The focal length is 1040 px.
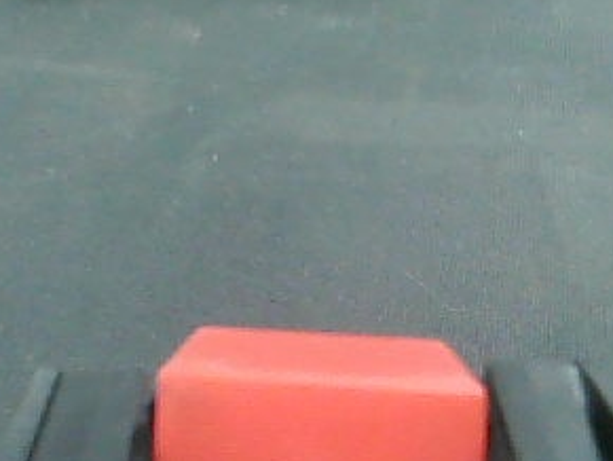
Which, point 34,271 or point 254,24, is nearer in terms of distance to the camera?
point 34,271

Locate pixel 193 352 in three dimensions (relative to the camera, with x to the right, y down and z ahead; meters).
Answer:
(-0.011, 0.012, 0.107)

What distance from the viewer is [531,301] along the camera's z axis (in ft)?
1.912

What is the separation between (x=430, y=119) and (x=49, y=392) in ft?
2.180

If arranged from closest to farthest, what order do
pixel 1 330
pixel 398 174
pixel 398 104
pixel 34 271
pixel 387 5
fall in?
pixel 1 330
pixel 34 271
pixel 398 174
pixel 398 104
pixel 387 5

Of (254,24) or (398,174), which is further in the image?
(254,24)

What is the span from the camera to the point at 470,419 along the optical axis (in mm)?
102

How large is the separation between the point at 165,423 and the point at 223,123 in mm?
647

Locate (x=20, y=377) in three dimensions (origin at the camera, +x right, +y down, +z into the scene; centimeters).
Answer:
(-14.2, 7.3, 52.8)

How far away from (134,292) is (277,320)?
0.083m

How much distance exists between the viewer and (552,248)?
623 millimetres

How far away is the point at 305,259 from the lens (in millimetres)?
611

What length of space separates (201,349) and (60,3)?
0.857 meters

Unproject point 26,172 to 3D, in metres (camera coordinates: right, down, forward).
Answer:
(-0.184, -0.038, 0.686)

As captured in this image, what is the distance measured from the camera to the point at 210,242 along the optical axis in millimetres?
623

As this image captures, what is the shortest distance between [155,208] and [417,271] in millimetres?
169

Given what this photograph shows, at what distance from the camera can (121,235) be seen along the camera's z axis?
628 millimetres

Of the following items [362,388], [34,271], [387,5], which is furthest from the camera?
[387,5]

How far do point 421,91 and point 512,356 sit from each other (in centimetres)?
29.2

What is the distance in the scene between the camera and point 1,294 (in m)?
0.580

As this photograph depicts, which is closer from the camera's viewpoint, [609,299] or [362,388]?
[362,388]

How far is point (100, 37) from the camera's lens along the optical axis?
2.813 feet

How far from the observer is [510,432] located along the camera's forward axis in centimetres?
9.8
